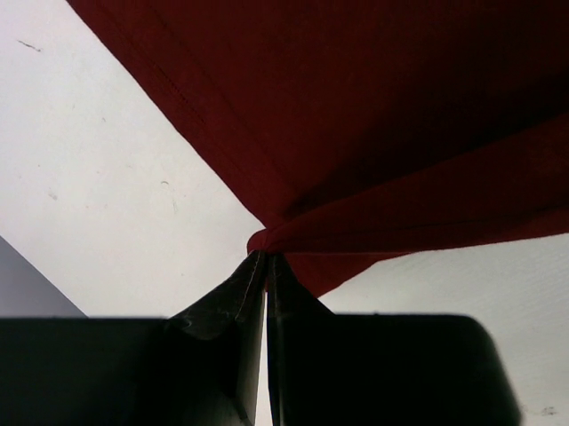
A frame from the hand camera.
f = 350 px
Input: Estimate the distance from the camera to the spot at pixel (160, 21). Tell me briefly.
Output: 17.7 centimetres from the camera.
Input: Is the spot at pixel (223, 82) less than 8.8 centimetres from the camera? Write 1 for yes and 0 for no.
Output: 0
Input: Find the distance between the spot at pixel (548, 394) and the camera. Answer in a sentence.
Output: The spot at pixel (548, 394) sits about 19.8 centimetres away.
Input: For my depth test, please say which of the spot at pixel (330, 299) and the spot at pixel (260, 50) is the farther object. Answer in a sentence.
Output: The spot at pixel (330, 299) lies farther out.
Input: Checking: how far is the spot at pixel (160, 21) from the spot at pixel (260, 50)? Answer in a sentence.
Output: My estimate is 5.7 centimetres.
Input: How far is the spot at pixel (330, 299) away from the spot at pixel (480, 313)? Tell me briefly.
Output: Roughly 8.5 centimetres.
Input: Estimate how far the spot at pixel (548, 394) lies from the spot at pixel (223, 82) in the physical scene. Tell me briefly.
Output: ~25.2 centimetres
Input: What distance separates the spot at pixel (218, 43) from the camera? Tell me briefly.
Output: 17.2 centimetres from the camera.
